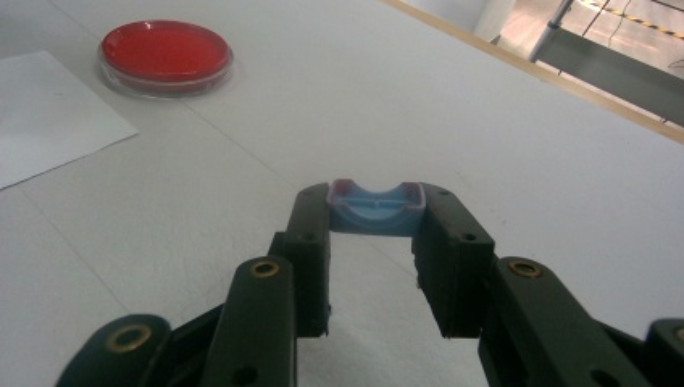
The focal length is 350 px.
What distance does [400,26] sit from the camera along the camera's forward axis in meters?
0.370

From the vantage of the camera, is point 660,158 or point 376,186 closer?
point 376,186

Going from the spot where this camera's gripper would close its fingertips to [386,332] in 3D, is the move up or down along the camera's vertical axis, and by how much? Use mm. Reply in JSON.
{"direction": "down", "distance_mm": 50}

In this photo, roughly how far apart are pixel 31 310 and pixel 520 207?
0.237 m

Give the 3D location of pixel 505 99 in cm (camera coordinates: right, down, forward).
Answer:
(14.4, -8.2, 30.5)

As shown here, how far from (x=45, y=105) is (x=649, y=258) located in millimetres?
352

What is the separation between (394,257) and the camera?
0.551 ft

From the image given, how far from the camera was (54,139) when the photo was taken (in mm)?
175

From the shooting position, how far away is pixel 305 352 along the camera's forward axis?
0.428 ft

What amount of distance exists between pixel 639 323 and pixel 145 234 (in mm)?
236

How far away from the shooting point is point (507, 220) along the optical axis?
20.2 cm

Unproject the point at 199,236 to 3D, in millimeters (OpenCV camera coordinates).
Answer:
(-63, 19, 155)

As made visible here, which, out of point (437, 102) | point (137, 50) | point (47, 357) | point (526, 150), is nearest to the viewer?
point (47, 357)

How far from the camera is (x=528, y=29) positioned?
2493 millimetres

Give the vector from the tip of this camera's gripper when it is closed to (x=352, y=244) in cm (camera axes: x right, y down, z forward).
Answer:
(-0.4, 1.8, 5.6)

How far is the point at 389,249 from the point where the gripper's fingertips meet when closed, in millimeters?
64

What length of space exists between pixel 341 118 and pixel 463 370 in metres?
0.163

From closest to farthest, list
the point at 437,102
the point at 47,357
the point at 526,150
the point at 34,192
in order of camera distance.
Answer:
the point at 47,357 → the point at 34,192 → the point at 526,150 → the point at 437,102

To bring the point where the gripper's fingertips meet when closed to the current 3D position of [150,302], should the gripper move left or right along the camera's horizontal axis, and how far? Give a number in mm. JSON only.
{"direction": "left", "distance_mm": 81}

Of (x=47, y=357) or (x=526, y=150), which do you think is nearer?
(x=47, y=357)

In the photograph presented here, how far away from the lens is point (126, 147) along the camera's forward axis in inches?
7.12

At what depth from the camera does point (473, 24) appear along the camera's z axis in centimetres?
154.5

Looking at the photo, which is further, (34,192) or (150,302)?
(34,192)

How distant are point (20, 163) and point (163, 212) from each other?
7.1cm

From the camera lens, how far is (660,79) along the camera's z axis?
1.316 m

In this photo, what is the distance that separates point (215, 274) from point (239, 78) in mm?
153

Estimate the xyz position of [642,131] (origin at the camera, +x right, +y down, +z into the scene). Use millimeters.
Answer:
(277, -57, 320)
